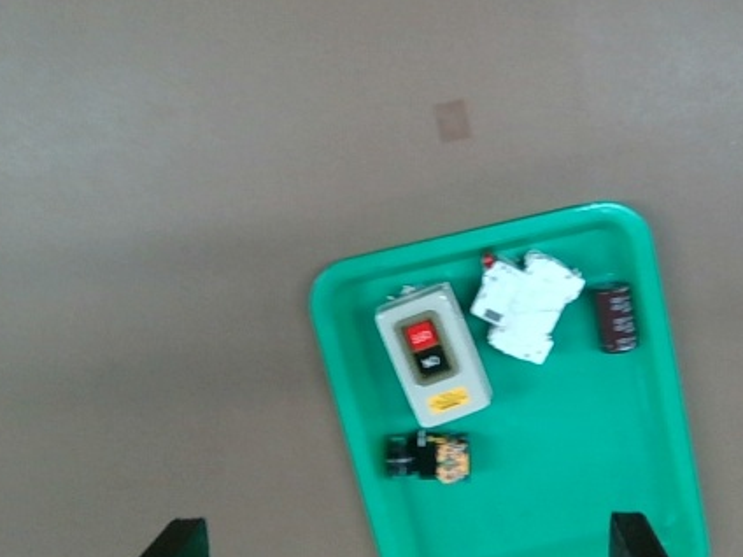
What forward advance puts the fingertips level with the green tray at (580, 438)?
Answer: Around 0.391 meters to go.
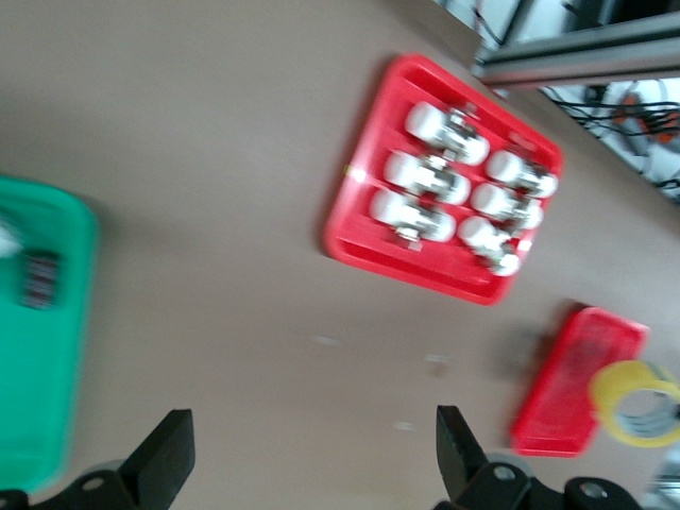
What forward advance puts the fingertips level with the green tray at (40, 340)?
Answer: Around 0.255 meters to go.
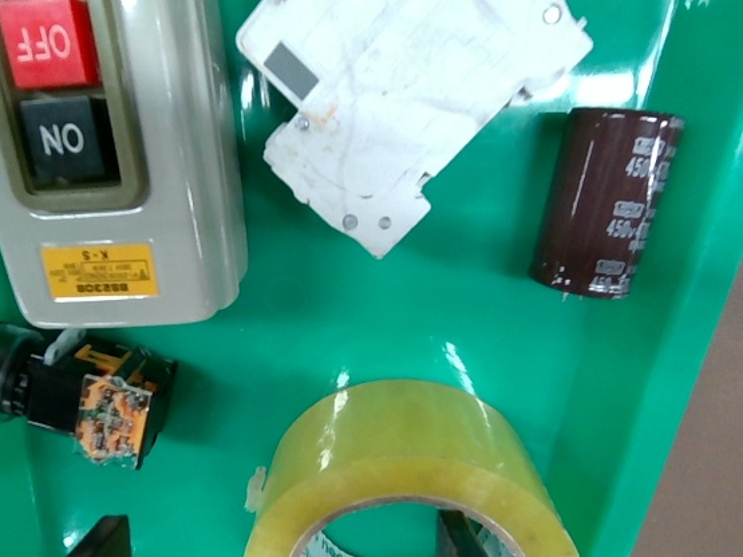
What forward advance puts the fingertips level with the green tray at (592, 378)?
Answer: Around 0.021 meters to go.
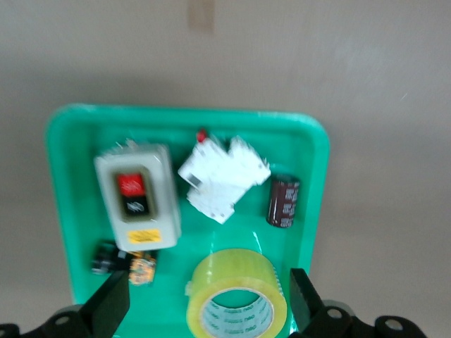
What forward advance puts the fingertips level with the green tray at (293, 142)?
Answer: Around 0.124 meters to go.
